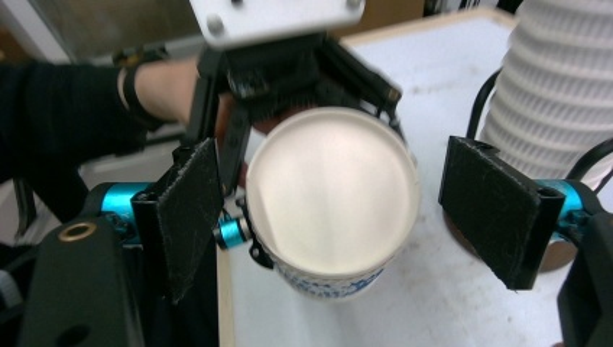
Point (486, 174) appears at a camera distance of 9 centimetres.
The camera sees point (444, 219) at a depth of 29 centimetres.
The distance between the lens and point (544, 52) is 16 centimetres.
In camera coordinates, point (123, 204) has a depth of 8 centimetres.
The distance from the camera to point (385, 279) is 26 centimetres.
In this image, the depth of point (174, 15) is roughly 230 centimetres.
Along the camera's viewing axis, point (529, 46) is 17 centimetres out.
